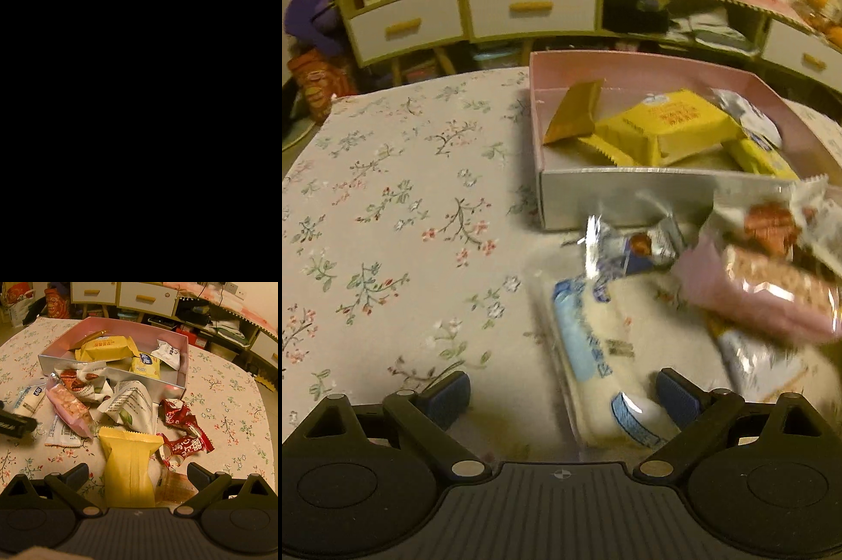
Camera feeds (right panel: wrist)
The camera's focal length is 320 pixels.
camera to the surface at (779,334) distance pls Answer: Around 13.4 centimetres.
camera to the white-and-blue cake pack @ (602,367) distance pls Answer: Around 13.6 centimetres.
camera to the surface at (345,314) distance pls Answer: Around 17.4 centimetres.
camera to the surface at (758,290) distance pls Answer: Around 12.3 centimetres.
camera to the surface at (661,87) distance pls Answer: Around 29.3 centimetres.
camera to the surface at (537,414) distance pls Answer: Around 14.6 centimetres.
